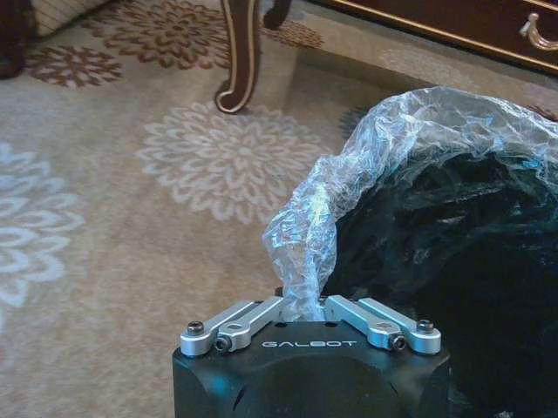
**Could you estimate how far pixel x=153, y=297 is from the camera, in cm?**
51.2 cm.

**Estimate, in the real 3D scene, the distance from the curved table leg located at x=240, y=61 to pixel x=72, y=93. Answer in cm.**
40.1 cm.

**I want to know how far pixel x=252, y=108 is from pixel x=153, y=297. Answer in cm.**
60.6 cm.

**camera to pixel x=45, y=79 distance pls
Answer in cm.**
81.4 cm.

**distance camera the curved table leg located at x=240, y=61
Answer in cm.**
80.0 cm.

**What is the true 3D distance from pixel x=45, y=79 to pixel x=56, y=138, in cm?**
23.6 cm.

**Work out how far pixel x=30, y=352 is from pixel x=14, y=234. Answer in cm.**
20.1 cm.

